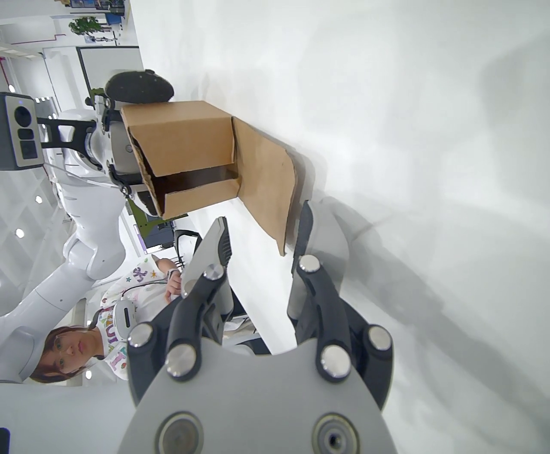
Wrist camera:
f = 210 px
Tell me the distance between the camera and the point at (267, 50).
11.1 cm
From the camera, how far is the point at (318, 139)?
10.0 cm
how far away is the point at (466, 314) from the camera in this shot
6.4 cm
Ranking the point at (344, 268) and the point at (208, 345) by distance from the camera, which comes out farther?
The point at (344, 268)
